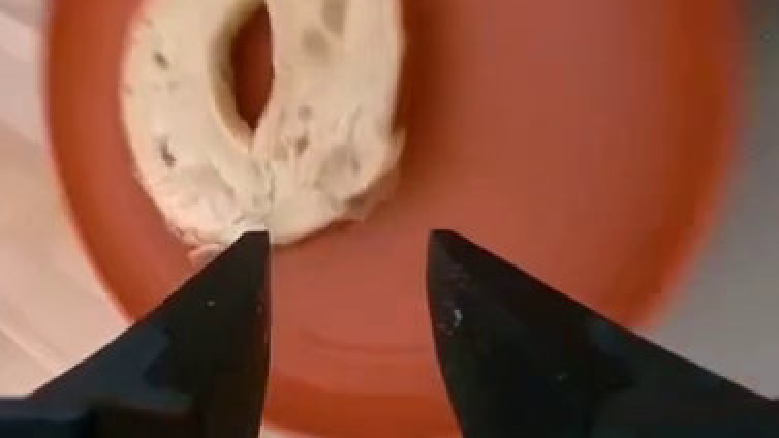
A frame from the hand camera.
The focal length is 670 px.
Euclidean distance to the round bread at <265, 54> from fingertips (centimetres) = 9
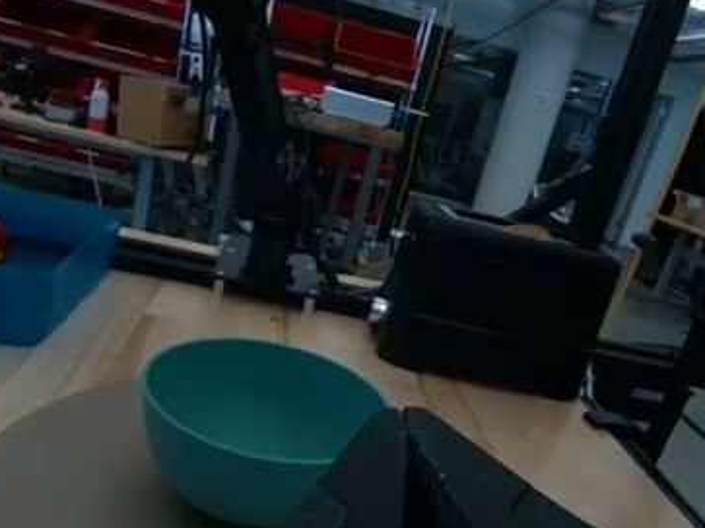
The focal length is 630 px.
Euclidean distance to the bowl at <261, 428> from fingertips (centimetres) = 34
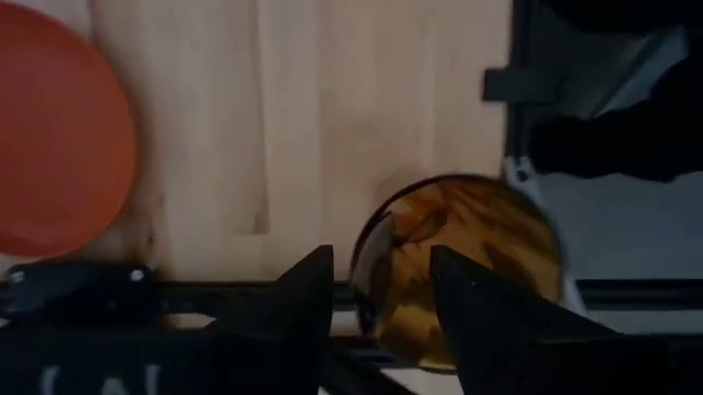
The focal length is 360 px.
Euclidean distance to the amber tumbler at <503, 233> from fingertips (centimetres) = 19
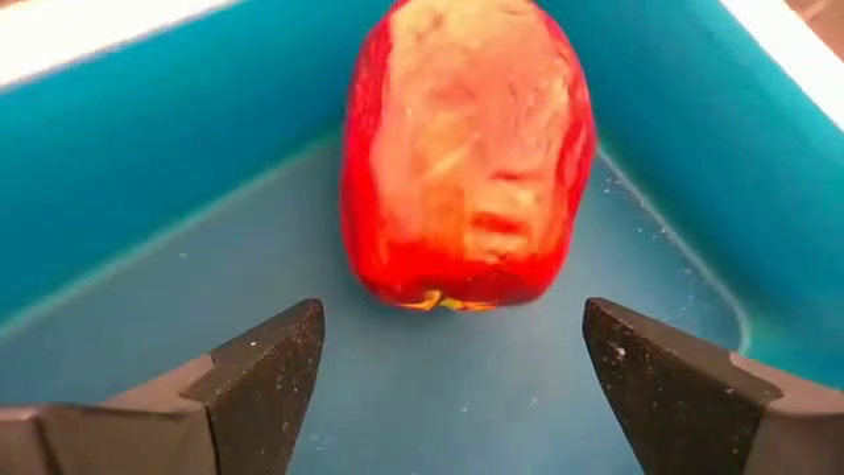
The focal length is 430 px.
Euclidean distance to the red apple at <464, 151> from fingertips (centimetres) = 4
